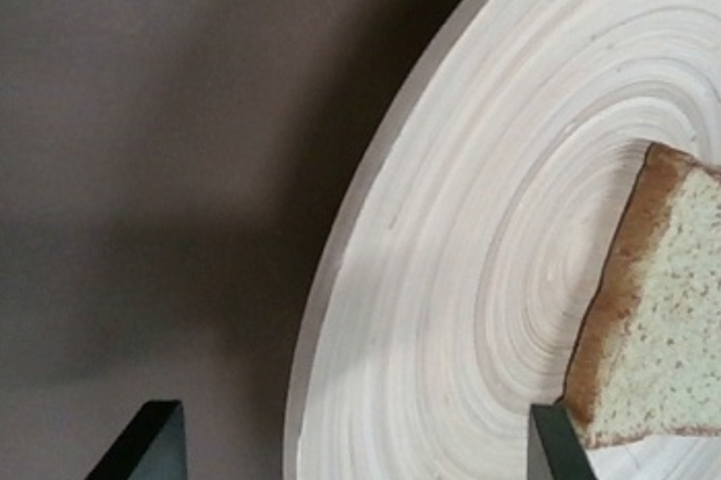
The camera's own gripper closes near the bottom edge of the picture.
L/R offset from the jaws to the round beige plate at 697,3 ... right by 110 mm
left/right shift for the bread at 711,330 ... right by 135 mm
forward fingertip travel left to the bread at 711,330 ... 158 mm
axial distance tip to the round beige plate ... 117 mm
